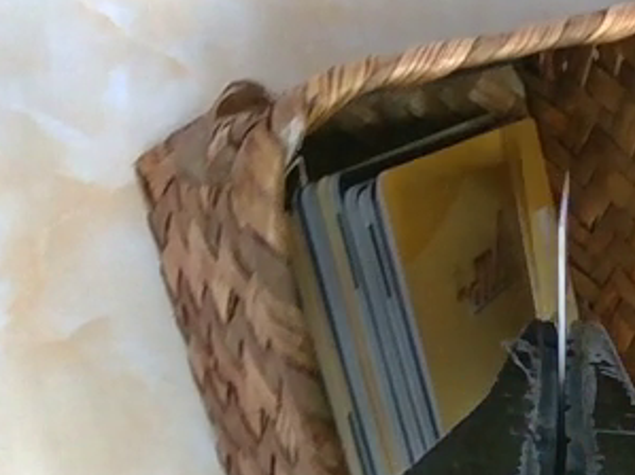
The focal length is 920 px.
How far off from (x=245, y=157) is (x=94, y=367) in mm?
83

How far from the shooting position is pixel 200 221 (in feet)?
0.527

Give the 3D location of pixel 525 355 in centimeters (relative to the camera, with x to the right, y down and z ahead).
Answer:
(2.8, 1.6, 12.4)

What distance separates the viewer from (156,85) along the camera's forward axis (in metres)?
0.200

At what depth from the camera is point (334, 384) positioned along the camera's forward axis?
5.92 inches

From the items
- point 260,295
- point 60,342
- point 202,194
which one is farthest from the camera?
point 60,342

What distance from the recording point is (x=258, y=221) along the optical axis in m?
0.128

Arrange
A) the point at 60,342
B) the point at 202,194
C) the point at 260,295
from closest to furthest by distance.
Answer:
the point at 260,295 < the point at 202,194 < the point at 60,342

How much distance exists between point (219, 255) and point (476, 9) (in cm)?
10.7

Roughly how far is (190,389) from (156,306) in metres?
0.019

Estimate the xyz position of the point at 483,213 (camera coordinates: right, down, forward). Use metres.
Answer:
(0.033, -0.005, 0.183)

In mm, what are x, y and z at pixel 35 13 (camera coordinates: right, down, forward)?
(-52, -43, 193)

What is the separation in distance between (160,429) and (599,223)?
0.347ft

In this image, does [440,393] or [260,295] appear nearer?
[260,295]

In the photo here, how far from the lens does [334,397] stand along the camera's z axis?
0.150 m

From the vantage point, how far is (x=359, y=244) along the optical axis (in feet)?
0.500

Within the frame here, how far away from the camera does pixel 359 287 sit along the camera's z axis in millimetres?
152

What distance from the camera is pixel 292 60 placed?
209mm

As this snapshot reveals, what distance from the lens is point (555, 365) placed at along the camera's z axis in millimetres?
121

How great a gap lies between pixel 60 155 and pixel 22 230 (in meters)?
0.016

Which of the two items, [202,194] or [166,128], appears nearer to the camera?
[202,194]

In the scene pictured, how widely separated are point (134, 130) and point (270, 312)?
0.263 ft
